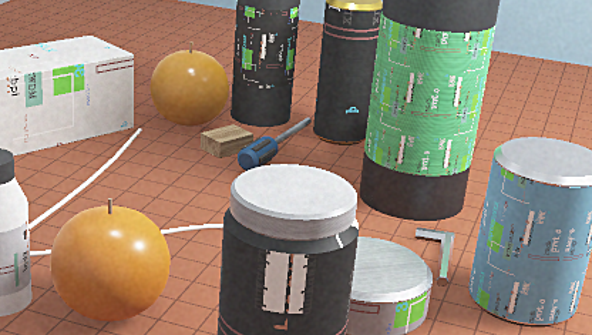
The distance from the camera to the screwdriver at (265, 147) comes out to 86.4 cm.
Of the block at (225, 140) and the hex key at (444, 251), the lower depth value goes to the hex key.
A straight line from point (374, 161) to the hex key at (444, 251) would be 10.4 cm long.
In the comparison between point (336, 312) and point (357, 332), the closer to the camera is point (336, 312).
